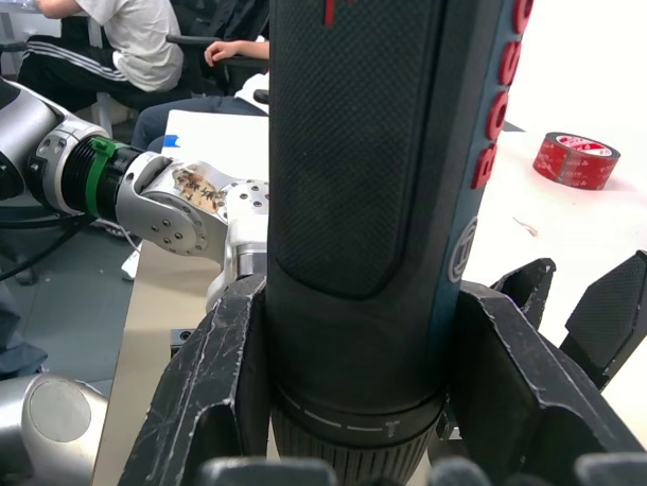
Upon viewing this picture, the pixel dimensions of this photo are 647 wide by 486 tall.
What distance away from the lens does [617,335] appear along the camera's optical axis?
0.537 feet

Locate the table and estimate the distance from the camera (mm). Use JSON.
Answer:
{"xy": [220, 140], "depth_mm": 565}

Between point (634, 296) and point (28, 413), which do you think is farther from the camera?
point (28, 413)

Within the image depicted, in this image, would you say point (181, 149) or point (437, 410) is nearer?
point (437, 410)

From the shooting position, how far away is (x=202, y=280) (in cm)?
32.1

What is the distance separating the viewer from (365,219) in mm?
59

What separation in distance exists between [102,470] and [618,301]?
238mm

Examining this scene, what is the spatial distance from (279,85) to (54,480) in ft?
1.368

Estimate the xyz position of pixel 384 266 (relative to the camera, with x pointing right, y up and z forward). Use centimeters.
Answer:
(0.9, -0.3, 6.0)

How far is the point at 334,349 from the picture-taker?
68mm

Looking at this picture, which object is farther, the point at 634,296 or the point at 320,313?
the point at 634,296

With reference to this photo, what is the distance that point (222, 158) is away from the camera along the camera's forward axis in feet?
1.699

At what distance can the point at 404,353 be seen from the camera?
2.69 inches

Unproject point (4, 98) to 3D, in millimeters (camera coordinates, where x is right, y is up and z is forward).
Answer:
(-207, 94, 269)

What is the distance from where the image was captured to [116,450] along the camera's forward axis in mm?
204

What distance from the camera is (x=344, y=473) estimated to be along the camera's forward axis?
8.0 cm

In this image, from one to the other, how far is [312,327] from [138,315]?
0.815ft

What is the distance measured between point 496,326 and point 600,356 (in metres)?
0.140
